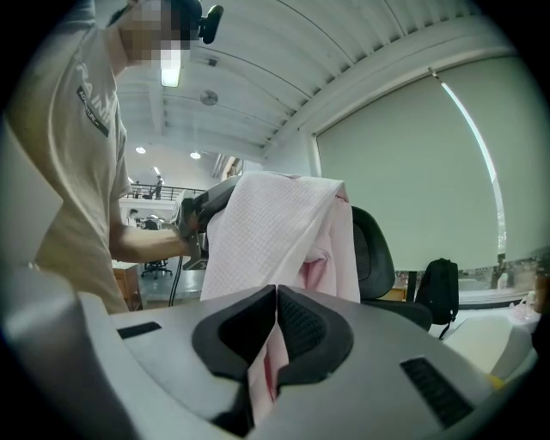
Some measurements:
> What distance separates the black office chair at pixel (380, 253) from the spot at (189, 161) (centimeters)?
845.1 cm
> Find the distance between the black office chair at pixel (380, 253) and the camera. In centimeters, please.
21.4 cm
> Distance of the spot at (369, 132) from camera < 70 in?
yes
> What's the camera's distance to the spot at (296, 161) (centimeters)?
176.9 cm
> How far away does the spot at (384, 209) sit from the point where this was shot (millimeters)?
1033 mm
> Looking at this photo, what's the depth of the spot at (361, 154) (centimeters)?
119.5 cm
